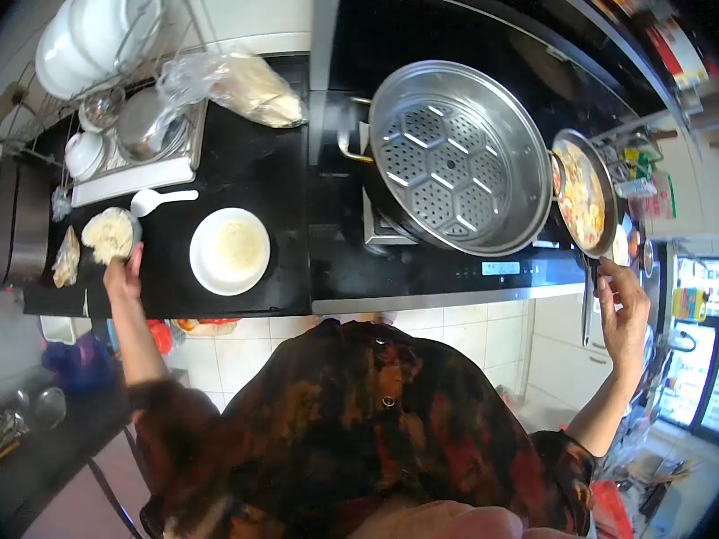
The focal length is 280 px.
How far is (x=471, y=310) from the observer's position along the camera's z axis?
140.6 cm

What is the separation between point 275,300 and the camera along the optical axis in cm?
53.3

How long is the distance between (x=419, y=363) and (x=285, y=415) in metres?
0.158

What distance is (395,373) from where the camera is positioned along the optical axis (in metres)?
0.285

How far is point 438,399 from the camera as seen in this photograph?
25.3cm

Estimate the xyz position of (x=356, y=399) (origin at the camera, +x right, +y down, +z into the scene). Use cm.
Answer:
(-0.2, 12.9, 25.5)

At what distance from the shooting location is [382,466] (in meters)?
0.180

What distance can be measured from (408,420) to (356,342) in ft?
0.401

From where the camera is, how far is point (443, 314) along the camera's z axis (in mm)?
1368

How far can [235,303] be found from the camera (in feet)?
1.721

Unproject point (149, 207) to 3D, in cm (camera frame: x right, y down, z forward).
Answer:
(-42.6, -13.2, 43.4)

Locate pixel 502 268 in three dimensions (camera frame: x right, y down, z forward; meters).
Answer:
(0.344, -0.005, 0.601)

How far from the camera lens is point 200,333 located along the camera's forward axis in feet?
3.300

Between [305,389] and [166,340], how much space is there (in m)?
0.963

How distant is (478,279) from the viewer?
0.591 m
